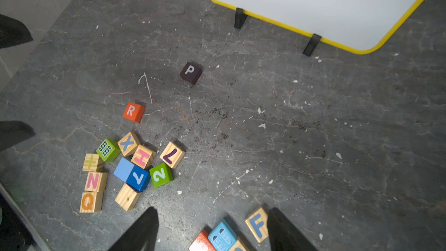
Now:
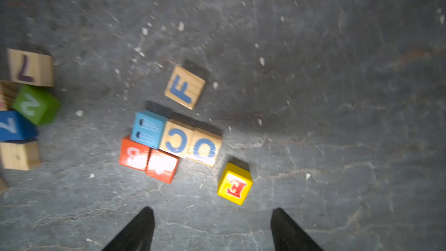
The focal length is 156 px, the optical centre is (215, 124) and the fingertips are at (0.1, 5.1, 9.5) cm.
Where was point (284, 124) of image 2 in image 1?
out of view
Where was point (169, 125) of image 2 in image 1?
[237, 244]
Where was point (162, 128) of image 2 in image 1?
[232, 244]
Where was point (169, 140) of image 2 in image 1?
out of view
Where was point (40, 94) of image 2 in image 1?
[168, 171]
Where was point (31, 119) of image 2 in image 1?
[154, 183]
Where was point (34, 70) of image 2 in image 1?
[175, 158]
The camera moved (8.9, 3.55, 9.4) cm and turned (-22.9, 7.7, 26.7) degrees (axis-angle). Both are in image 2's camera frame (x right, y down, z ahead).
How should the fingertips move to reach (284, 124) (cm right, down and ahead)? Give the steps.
Same point in image 1: out of view, so can't triangulate
Depth by eye ≈ 16.5 cm
Right of the camera = (x − centre x) × depth / focal length = (284 − 215) × 16.5 / 156 = 7.3 cm
Down from the camera = (y − centre y) × depth / focal length = (124 − 124) × 16.5 / 156 = 0.0 cm
Offset = (right, down, depth) − fingertips = (7.3, 0.0, 16.5) − (0.1, 5.1, 9.5) = (7.2, -5.1, 7.0) cm
Is that point where the fingertips would close? no
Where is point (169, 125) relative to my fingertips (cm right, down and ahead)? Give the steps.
Same point in image 1: (237, 244)
Lens distortion: small
Corrected for the turn = (237, 244) rotated by (22.9, -7.7, -26.7) degrees = (243, 152)
Shift in x = 243 − 169 = 74 px
Pixels from centre = 243 − 215 = 28 px
Depth = (focal length × move right − pixels from centre × move ahead) / shift = (156 × 8.9 − 28 × 9.4) / 74 = (1388.4 − 263.2) / 74 = 1125.2 / 74 = 15.2 cm
Right of the camera = (x − centre x) × depth / focal length = (169 − 215) × 15.2 / 156 = -4.5 cm
Down from the camera = (y − centre y) × depth / focal length = (125 − 124) × 15.2 / 156 = 0.1 cm
Offset = (right, down, depth) − fingertips = (-4.5, 0.1, 15.2) − (0.1, 5.1, 9.5) = (-4.6, -5.0, 5.7) cm
Is that point where the fingertips would close? no
